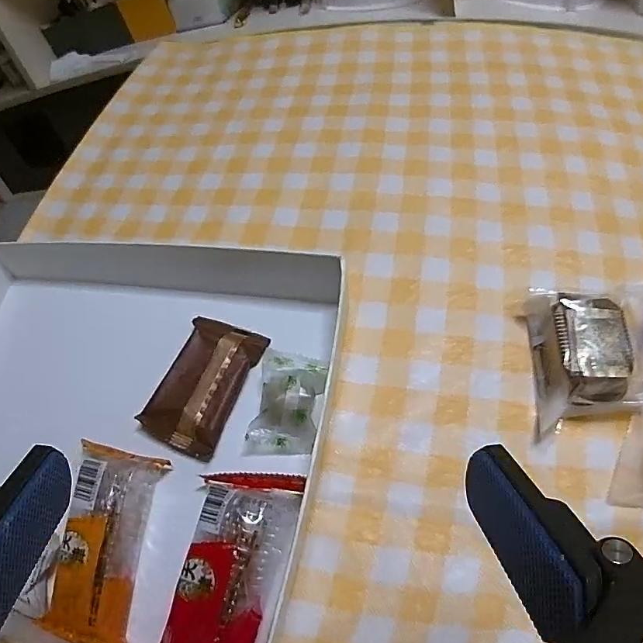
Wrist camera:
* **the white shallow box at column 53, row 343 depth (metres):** 0.357
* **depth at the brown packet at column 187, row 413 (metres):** 0.287
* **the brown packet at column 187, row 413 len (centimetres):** 8.8
